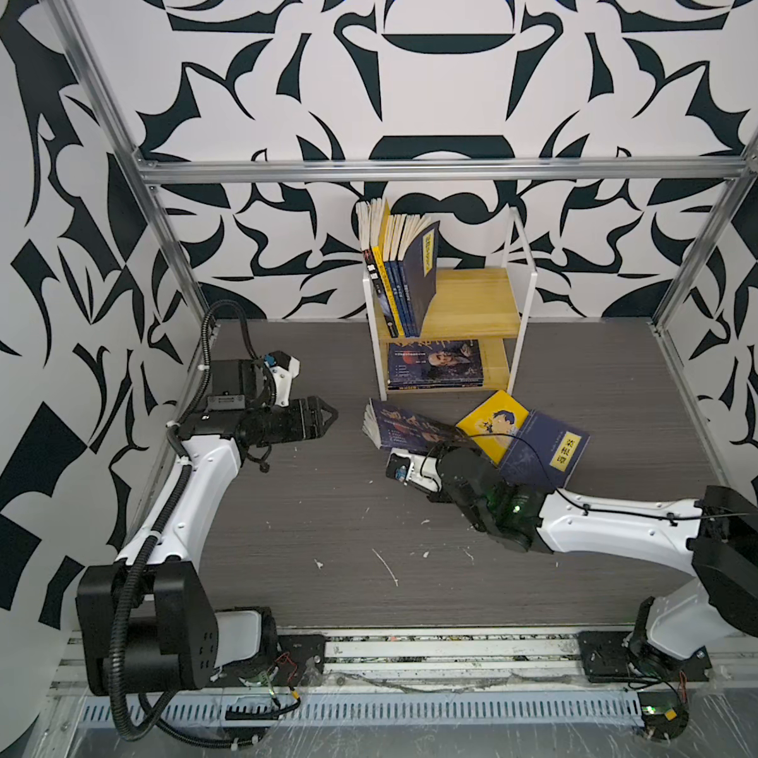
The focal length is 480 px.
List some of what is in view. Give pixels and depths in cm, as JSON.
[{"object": "blue book", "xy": [402, 241], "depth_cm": 82.0}, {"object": "large yellow book", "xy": [380, 248], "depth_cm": 78.9}, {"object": "black standing book on shelf", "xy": [367, 233], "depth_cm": 79.2}]
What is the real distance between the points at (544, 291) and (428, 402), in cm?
44.0
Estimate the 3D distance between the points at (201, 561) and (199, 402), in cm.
23.9
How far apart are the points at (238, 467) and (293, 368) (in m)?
0.235
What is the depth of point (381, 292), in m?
0.833
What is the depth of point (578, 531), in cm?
55.6
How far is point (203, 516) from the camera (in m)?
0.506
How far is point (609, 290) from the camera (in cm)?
122.7
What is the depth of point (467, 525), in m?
0.904
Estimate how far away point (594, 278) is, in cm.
120.0
